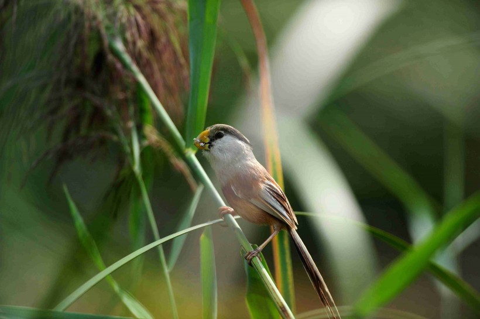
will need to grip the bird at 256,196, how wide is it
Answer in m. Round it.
0.05m.
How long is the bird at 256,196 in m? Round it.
0.17m.
